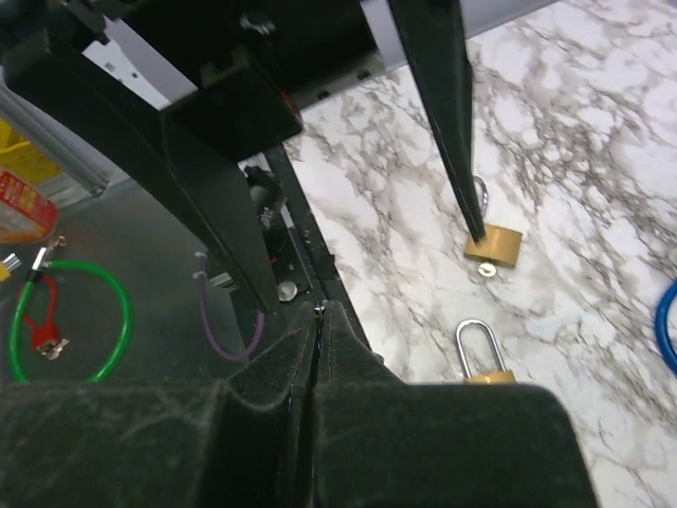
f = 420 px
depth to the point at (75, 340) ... 606 millimeters
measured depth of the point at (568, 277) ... 525 millimeters
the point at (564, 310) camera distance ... 508 millimeters
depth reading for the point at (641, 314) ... 490 millimeters
